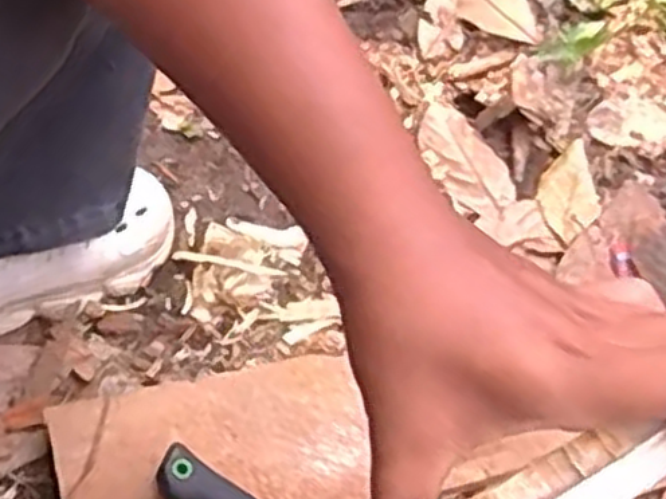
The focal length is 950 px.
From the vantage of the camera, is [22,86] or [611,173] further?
[611,173]

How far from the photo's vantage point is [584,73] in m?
0.869

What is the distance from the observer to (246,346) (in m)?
0.688

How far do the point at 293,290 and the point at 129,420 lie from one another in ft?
0.578

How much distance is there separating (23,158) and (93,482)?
0.199 metres

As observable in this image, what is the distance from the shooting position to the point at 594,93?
2.822 feet

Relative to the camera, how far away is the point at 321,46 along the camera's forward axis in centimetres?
32.5

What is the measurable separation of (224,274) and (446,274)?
0.396m

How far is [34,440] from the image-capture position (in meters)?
0.610

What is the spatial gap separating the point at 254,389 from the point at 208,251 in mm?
129

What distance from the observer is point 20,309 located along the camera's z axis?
0.645 meters

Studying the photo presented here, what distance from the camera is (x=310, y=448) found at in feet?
1.999

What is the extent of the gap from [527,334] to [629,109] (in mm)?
586

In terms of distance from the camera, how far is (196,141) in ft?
2.605

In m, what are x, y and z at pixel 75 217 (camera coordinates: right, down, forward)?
(-0.159, -0.019, 0.581)

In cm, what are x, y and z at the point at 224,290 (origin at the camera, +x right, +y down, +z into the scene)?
(-8.1, 3.1, 70.1)

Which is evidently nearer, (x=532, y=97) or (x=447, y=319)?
(x=447, y=319)

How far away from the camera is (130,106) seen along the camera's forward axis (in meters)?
0.572

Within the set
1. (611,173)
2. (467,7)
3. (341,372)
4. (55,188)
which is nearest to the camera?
(55,188)

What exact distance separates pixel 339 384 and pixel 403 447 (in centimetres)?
31.8

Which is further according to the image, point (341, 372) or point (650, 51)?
point (650, 51)

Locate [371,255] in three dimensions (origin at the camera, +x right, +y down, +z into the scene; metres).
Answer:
(0.013, 0.002, 0.326)

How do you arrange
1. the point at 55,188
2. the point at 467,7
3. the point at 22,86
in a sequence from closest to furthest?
the point at 22,86, the point at 55,188, the point at 467,7
